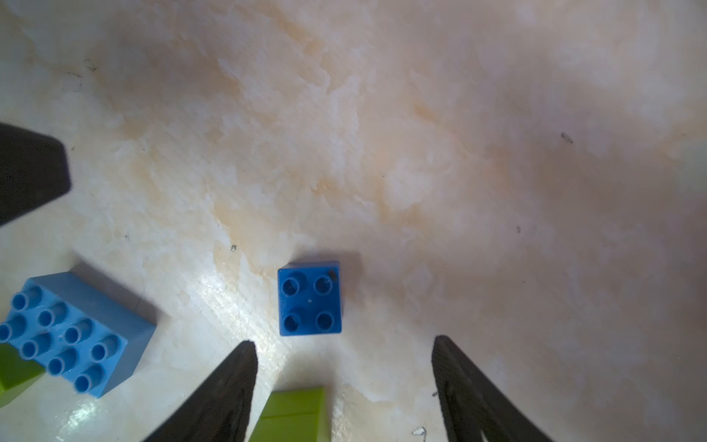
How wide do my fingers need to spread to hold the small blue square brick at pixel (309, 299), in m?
0.031

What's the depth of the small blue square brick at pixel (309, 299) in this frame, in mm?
125

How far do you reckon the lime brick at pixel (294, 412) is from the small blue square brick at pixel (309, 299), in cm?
5.3

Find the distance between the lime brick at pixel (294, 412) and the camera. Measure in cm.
12.3

